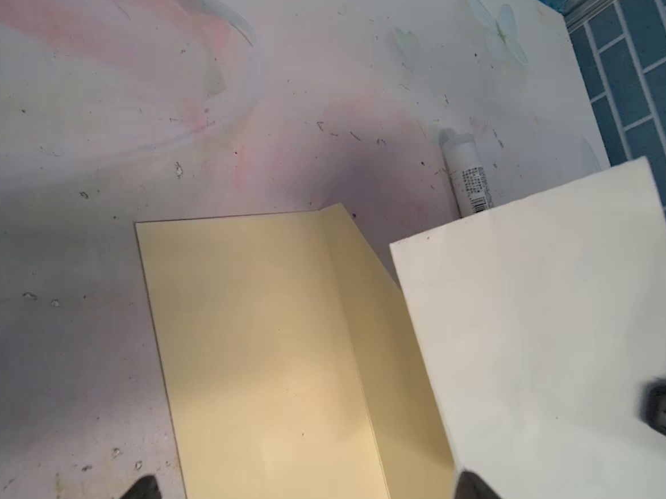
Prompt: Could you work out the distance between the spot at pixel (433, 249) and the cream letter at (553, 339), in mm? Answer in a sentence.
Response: A straight line from the spot at pixel (433, 249) to the cream letter at (553, 339) would be 58mm long.

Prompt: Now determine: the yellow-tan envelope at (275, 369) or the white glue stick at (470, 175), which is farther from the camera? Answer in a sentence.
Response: Between the yellow-tan envelope at (275, 369) and the white glue stick at (470, 175), the one lying at greater depth is the white glue stick.

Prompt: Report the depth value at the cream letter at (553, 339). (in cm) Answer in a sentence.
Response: The camera is separated from the cream letter at (553, 339) by 16.2cm.

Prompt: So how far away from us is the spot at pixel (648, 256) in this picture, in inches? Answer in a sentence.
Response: The distance from the camera to the spot at pixel (648, 256) is 6.0in.

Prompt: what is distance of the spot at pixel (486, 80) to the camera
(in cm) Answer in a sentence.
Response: From the viewpoint of this photo, the spot at pixel (486, 80) is 43.3cm away.

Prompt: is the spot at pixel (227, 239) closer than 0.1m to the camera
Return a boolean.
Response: False

